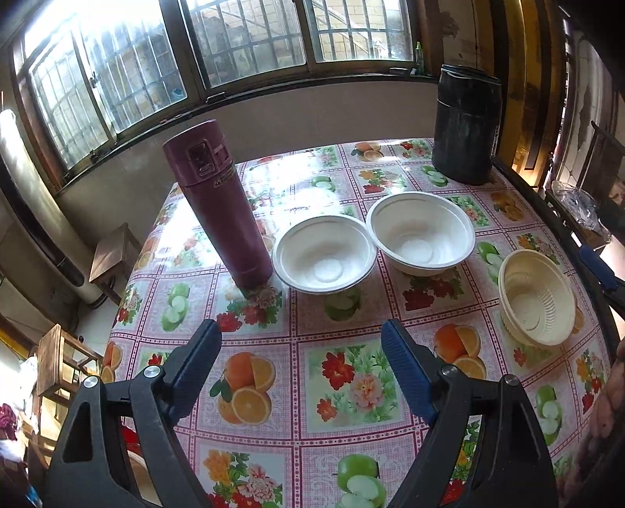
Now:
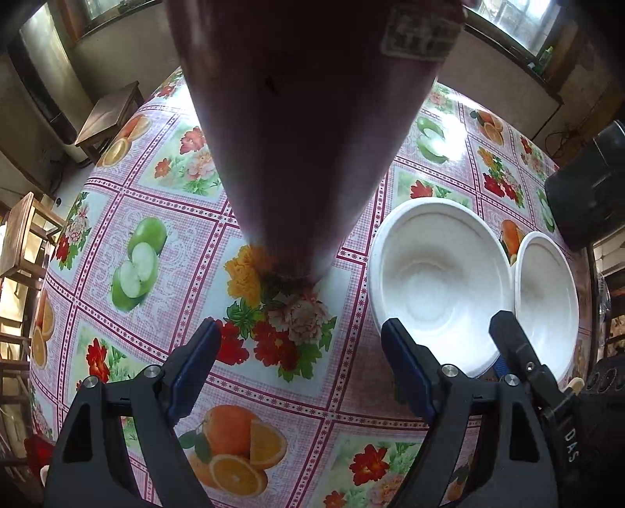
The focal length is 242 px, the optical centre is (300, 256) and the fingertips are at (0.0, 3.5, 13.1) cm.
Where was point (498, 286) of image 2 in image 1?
[366, 242]
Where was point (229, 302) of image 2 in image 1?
[227, 303]
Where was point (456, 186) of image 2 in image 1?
[342, 204]
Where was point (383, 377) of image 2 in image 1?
[318, 310]
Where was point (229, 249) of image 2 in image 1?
[223, 282]
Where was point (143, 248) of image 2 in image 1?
[178, 298]
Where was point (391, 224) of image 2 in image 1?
[277, 245]
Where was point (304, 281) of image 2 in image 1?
[261, 280]
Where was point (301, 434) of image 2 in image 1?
[280, 356]
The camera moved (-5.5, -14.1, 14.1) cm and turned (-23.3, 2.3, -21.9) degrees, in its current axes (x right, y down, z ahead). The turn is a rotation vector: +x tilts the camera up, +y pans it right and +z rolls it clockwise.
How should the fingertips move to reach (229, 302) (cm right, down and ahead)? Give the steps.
Same point in image 1: (227, 303)
Lens distortion: small
With the camera's turn undone = (227, 303) rotated by (23.3, -2.3, 21.9) degrees = (221, 171)
Parallax in y = 171 - 302 = -131 px
Pixels from centre = 171 - 256 = -85 px
Depth = (focal length * move down - pixels from centre * move ahead) / parallax = (242 * (-14.1) - (-85) * 14.1) / (-131) = (-3412.2 - (-1198.5)) / (-131) = -2213.7 / (-131) = 16.9 cm
Right of the camera ~ -5.2 cm
Down from the camera ~ 3.4 cm
Offset = (right, down, depth) - fingertips = (-5.2, 3.4, 16.9) - (0.0, 3.5, 13.1) = (-5.2, -0.1, 3.8) cm
If I closed now, would that point be between the fingertips? no
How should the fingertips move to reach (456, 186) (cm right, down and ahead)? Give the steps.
Same point in image 1: (342, 204)
Lens distortion: too large to triangulate
Depth ~ 21.8 cm
Right of the camera ~ 17.2 cm
Down from the camera ~ -7.7 cm
Offset = (right, down, depth) - fingertips = (17.2, -7.7, 21.8) - (0.0, 3.5, 13.1) = (17.2, -11.2, 8.7) cm
If I closed now, would that point be between the fingertips? no
